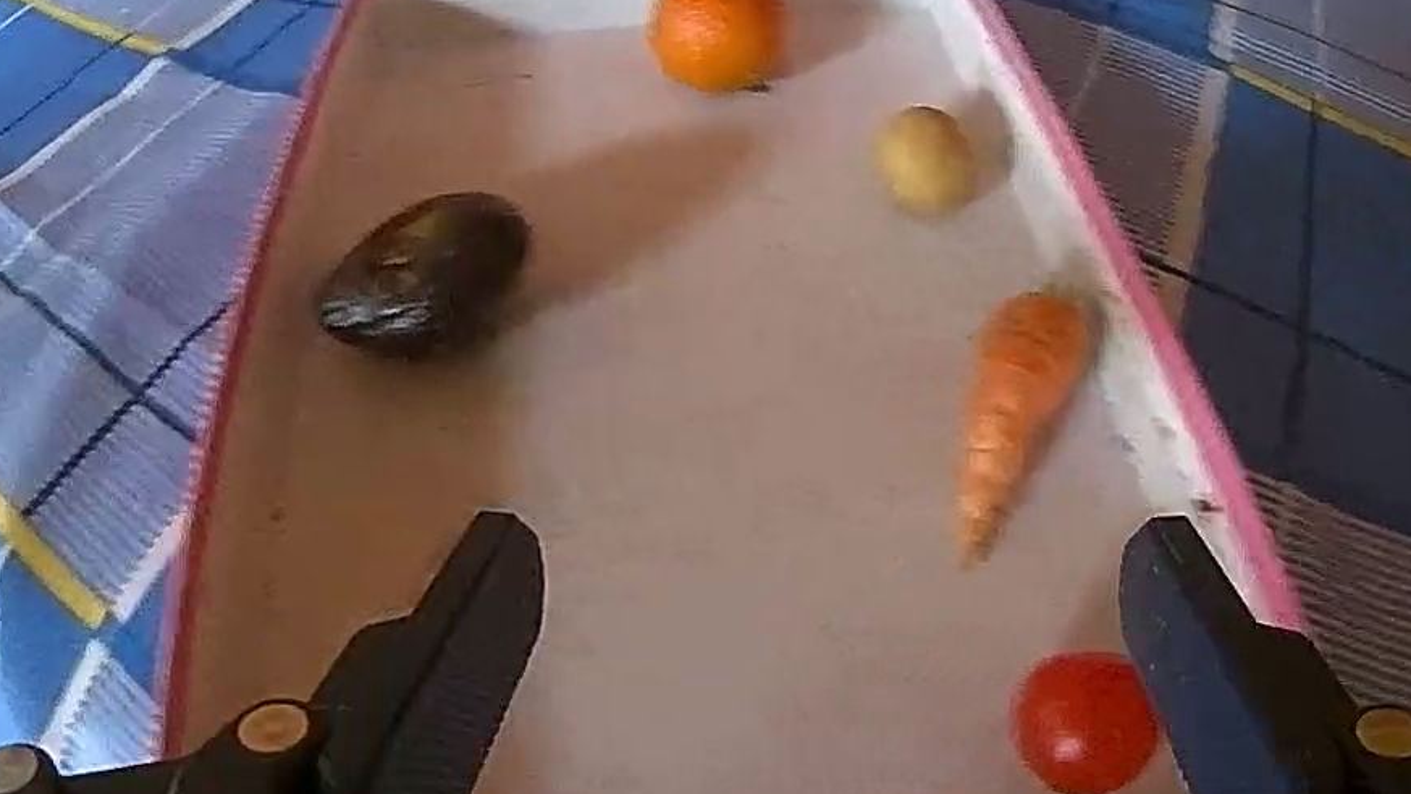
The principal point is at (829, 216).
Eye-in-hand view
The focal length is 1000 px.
Please provide the camera-relative position of the carrot as an (x, y, z) triple in metres, using the convention x right, y down, z forward. [0.038, 0.027, 0.194]
